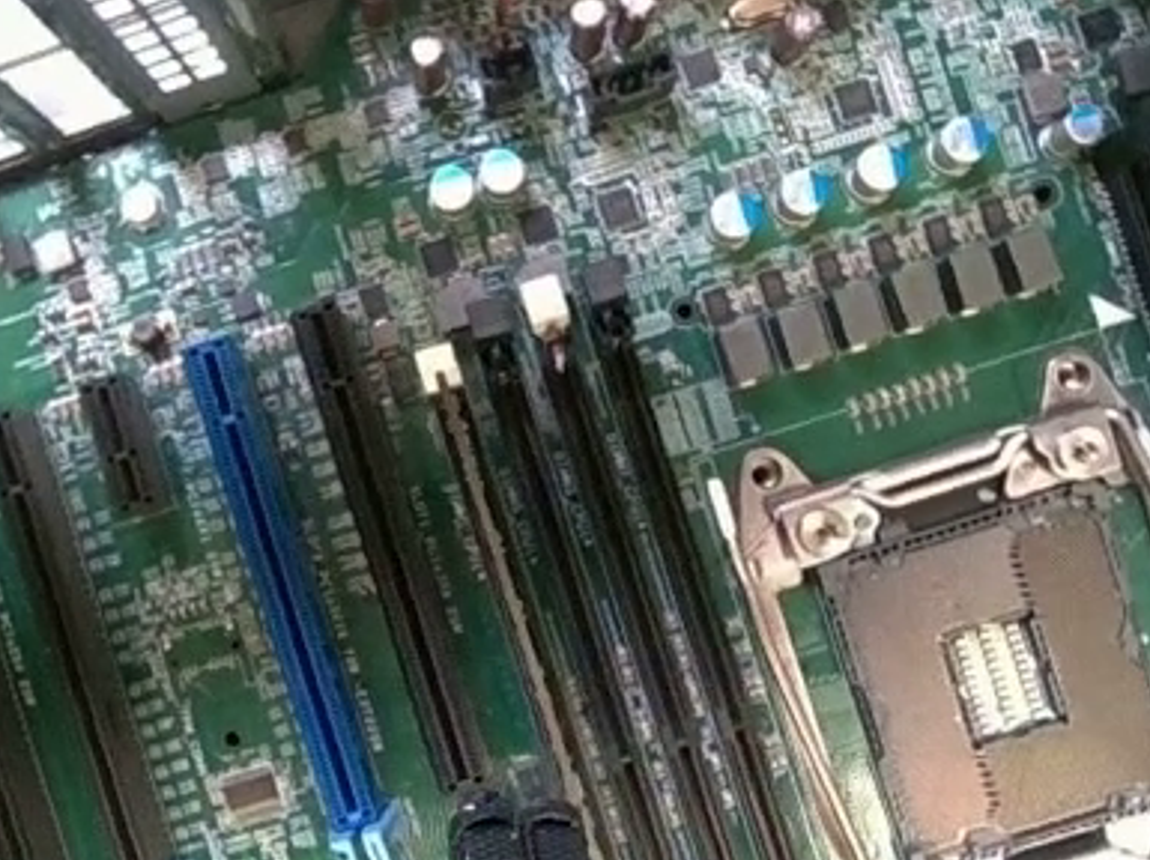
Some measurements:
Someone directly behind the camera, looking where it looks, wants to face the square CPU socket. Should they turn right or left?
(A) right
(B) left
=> A
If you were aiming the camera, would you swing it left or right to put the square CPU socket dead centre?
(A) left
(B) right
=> B
